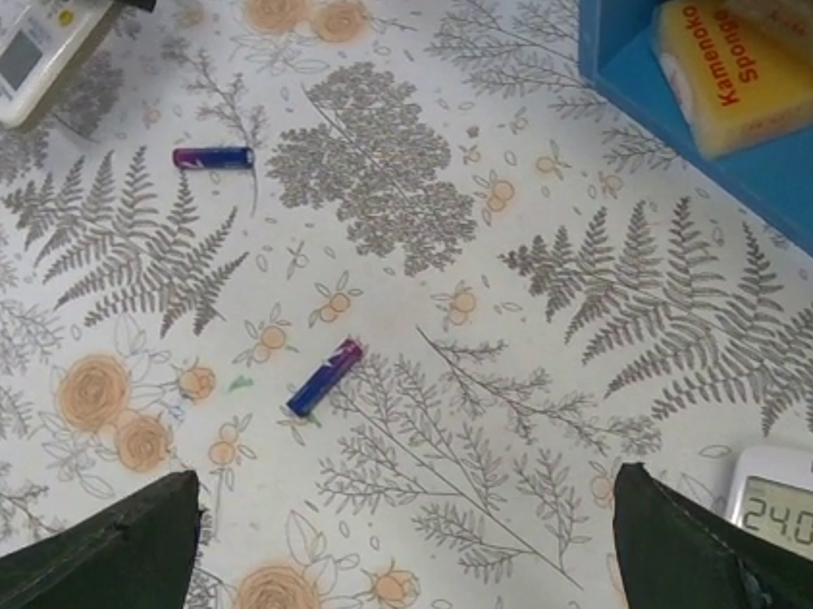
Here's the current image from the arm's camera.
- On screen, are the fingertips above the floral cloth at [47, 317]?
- No.
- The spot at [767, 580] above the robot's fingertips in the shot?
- No.
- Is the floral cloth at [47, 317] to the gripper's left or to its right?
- Looks like left.
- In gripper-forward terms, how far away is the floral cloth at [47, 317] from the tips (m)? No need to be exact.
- 0.20 m or so.
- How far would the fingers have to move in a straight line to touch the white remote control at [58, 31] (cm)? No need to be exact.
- About 33 cm straight-line.
